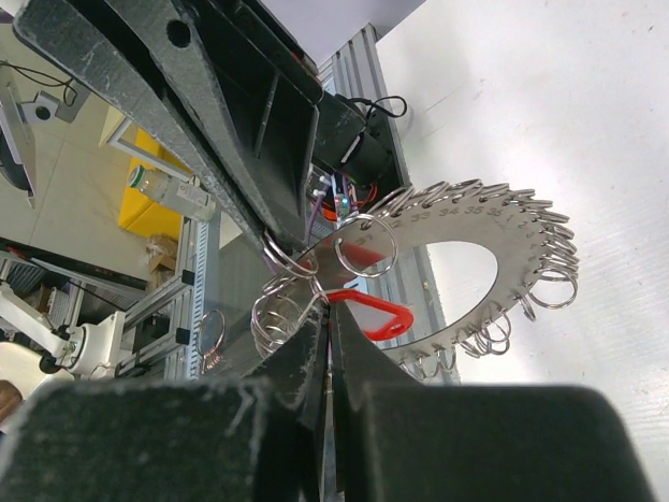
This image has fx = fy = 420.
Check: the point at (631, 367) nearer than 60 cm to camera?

Yep

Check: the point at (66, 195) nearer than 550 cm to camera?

Yep

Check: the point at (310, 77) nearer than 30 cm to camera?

Yep

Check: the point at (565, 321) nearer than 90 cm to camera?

Yep

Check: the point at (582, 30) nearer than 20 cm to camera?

Nope

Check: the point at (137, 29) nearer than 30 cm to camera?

Yep

